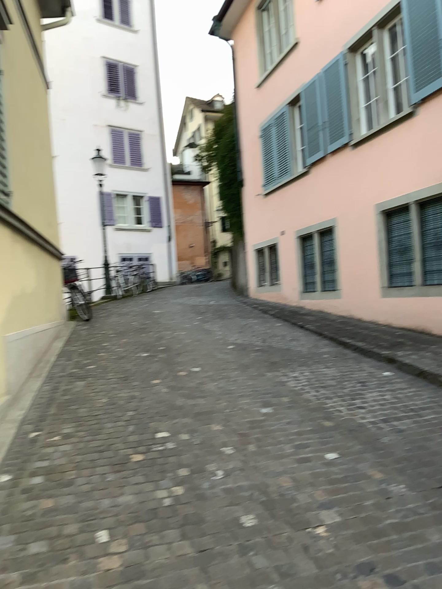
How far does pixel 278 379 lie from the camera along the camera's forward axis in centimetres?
496

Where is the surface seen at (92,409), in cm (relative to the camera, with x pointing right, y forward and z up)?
(-109, 413, -98)

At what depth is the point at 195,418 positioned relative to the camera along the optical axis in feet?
12.8

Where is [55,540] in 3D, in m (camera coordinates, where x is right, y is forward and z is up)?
(-0.80, 2.37, -1.19)

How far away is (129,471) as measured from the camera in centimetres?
304

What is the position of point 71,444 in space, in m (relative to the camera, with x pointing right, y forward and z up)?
(-1.05, 3.45, -1.06)

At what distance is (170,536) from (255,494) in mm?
573

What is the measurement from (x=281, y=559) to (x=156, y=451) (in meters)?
1.33

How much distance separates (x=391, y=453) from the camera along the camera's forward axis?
3244mm

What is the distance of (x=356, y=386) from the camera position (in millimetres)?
4664

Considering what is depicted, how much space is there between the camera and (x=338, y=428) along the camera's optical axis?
3670mm

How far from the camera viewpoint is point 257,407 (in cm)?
415

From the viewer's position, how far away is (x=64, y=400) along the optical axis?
4.33 metres

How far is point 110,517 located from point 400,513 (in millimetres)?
1505

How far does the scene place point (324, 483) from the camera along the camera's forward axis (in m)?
2.87
